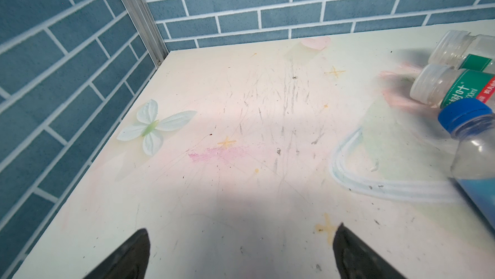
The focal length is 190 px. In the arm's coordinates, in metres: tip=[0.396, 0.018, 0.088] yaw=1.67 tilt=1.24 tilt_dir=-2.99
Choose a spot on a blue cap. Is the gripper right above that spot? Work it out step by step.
Blue cap: pixel (456, 111)
Spot straight below the gripper: (253, 268)
Error right in the picture: about 0.194 m
Error up in the picture: about 0.096 m
Picture right, in the arm's axes = (cos(yaw), sin(yaw)) = (cos(1.67), sin(1.67)) = (-0.099, 0.995)
Picture up, in the arm's axes = (-sin(yaw), cos(yaw)) = (-0.995, -0.099)
Move = error right * picture right + error up * picture up = 0.194 * (-0.099, 0.995) + 0.096 * (-0.995, -0.099) = (-0.115, 0.184) m
New position = tip + move = (0.396, 0.018) + (-0.115, 0.184) = (0.281, 0.202) m
Length of the move = sqrt((-0.115)^2 + 0.184^2) = 0.217 m
Lined up (within 0.02 m)? 0.217 >= 0.02, so no
